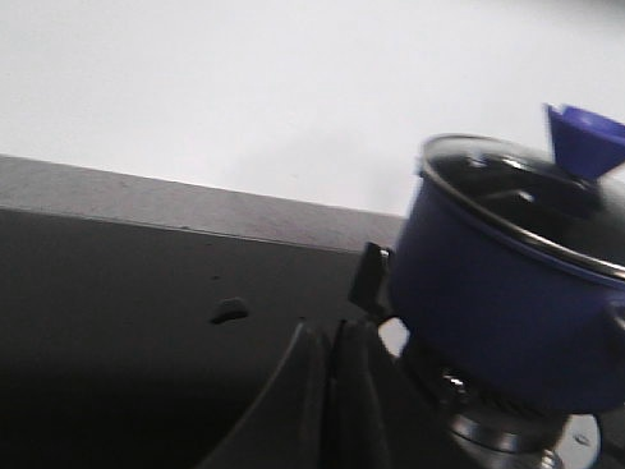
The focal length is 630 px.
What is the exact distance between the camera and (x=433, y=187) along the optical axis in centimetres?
32.6

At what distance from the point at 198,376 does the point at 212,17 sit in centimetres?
29.5

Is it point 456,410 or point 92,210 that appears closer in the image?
point 456,410

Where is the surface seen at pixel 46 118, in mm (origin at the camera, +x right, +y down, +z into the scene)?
(-223, -98, 536)

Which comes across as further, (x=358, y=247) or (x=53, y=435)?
(x=358, y=247)

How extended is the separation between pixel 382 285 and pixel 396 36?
238mm

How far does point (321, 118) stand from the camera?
0.58 m

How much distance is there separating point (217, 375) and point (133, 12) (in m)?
0.30

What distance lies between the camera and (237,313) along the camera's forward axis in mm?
438

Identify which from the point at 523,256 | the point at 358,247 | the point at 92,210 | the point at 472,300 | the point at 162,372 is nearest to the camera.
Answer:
the point at 523,256

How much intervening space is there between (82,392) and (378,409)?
0.30 m

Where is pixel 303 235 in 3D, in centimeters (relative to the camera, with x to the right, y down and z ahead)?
(-0.8, 0.1, 55.6)

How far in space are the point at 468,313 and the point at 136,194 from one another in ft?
1.10

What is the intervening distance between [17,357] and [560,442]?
0.31 meters

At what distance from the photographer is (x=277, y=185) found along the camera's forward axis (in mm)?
605

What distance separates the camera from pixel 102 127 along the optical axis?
0.55 meters

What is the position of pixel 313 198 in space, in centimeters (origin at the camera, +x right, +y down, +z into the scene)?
(0.1, -3.5, 62.0)

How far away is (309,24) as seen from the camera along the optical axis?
20.88 inches

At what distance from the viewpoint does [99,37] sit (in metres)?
0.51

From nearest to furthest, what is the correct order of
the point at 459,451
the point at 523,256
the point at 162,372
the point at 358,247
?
1. the point at 459,451
2. the point at 523,256
3. the point at 162,372
4. the point at 358,247

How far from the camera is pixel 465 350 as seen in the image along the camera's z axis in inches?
12.52

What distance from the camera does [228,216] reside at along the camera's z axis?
1.815 ft
